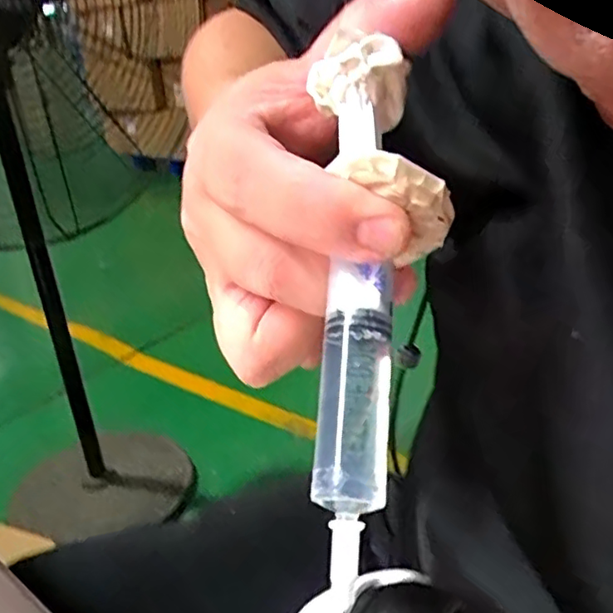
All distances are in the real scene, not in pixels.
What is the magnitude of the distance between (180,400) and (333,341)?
1.658m

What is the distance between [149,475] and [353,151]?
1505 millimetres

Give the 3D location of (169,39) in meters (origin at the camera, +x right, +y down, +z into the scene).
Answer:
(-0.288, -0.560, 1.324)

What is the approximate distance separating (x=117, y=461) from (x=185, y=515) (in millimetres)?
213

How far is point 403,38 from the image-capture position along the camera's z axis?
168 mm

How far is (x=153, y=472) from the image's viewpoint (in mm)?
1563

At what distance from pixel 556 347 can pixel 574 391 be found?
15 mm

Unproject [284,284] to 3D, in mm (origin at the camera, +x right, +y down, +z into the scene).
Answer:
(-6, -6, 167)

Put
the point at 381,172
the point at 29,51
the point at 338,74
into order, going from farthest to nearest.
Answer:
the point at 29,51 > the point at 338,74 > the point at 381,172

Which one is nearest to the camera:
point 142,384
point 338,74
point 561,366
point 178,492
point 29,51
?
point 338,74

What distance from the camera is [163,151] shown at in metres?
1.291

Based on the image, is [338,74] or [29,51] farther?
[29,51]

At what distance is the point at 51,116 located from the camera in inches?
40.94

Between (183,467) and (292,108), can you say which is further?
(183,467)

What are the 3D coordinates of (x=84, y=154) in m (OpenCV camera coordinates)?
(-0.404, -0.276, 1.148)

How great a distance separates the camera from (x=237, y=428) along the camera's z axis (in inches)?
70.12

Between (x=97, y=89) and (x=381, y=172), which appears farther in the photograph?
(x=97, y=89)

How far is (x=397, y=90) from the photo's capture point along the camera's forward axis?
176 millimetres

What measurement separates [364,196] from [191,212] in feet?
0.227

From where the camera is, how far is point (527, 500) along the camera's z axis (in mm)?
202

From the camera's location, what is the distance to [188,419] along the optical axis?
1.727m

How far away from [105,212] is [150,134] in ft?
0.607

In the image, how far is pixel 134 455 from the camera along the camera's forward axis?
155.5 centimetres
